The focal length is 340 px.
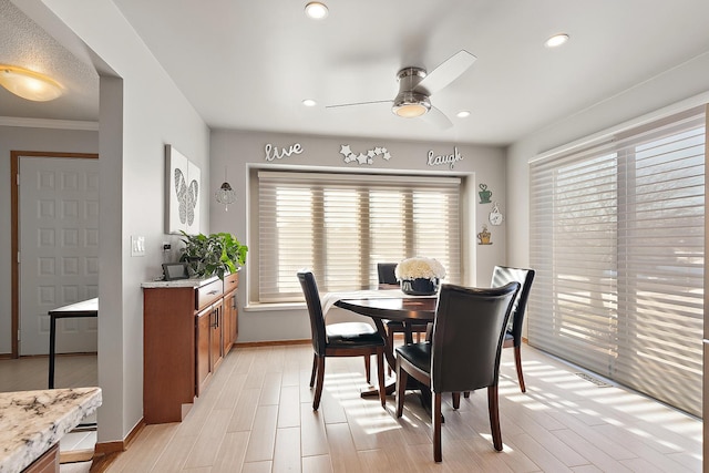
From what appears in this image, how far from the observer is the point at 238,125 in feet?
12.6

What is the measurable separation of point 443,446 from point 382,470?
0.45 meters

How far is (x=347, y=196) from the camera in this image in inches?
176

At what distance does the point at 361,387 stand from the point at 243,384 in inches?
39.9

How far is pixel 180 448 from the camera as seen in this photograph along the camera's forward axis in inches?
80.9

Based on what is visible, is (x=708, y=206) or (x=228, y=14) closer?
(x=708, y=206)

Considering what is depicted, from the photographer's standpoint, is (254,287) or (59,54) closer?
(59,54)

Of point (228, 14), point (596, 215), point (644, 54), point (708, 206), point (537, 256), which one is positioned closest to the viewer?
point (708, 206)

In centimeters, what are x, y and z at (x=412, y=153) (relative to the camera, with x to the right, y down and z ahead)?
(74, -106, 439)

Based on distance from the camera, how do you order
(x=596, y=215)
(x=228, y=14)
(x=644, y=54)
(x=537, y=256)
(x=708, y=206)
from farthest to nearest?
(x=537, y=256) > (x=596, y=215) > (x=644, y=54) > (x=228, y=14) > (x=708, y=206)

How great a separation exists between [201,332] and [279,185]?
223 centimetres

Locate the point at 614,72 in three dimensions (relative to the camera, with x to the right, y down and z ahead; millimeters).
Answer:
(1987, -1254, 2635)

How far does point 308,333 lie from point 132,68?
311 cm

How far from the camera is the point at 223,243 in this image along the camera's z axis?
9.69 feet

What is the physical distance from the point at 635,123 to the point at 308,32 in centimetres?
269

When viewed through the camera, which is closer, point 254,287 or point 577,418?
point 577,418

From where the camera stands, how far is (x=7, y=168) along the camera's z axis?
3.54 metres

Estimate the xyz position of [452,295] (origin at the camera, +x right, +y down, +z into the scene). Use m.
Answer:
(0.53, 0.31, 1.85)

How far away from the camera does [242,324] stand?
13.1 ft

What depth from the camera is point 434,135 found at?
4.15 metres

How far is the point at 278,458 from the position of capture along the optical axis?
195 cm

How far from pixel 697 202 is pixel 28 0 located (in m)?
3.92

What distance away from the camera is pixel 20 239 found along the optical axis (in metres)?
3.57
